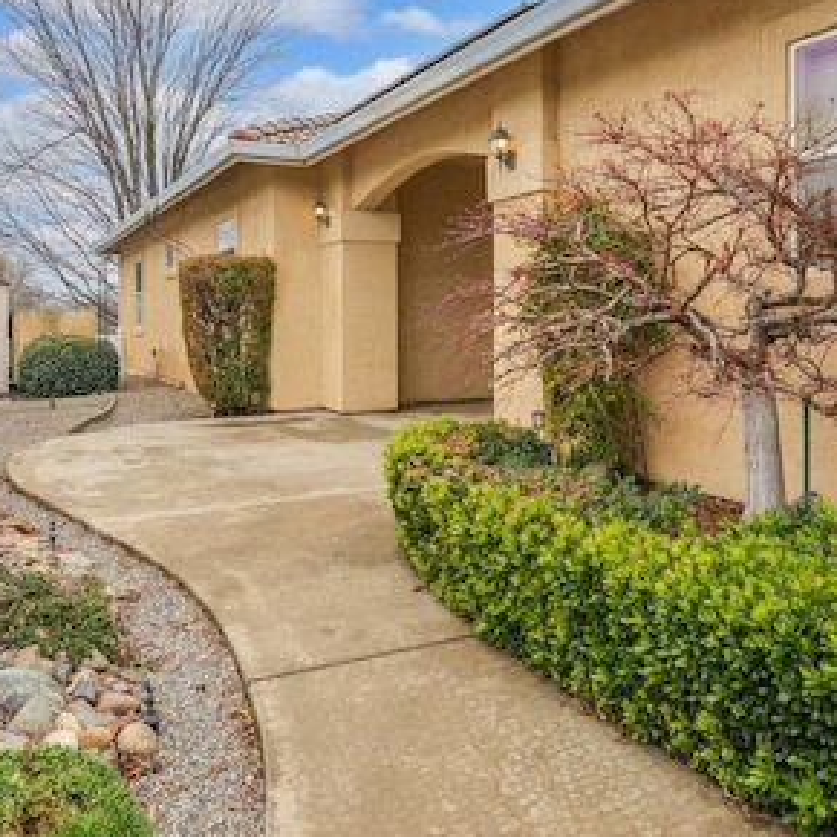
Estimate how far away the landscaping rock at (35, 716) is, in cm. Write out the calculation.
Endpoints: (48, 692), (27, 739)
Actual size: about 18.7 cm
Apparent size = sqrt((48 - 27)^2 + (739 - 692)^2) = 51 px
Focal length: about 870 px
Depth = focal length * actual size / apparent size = 870 * 18.7 / 51 = 319.0 cm
